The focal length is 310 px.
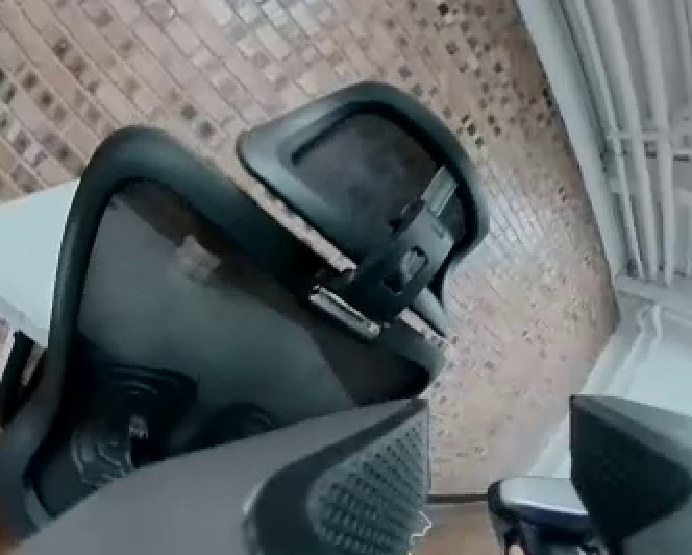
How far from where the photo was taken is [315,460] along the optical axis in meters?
0.079

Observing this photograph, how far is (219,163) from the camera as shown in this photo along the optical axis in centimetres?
105.7

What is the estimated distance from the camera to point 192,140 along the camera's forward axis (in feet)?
3.306

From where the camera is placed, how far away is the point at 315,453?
80 millimetres

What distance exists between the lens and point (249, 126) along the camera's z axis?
104.8 centimetres
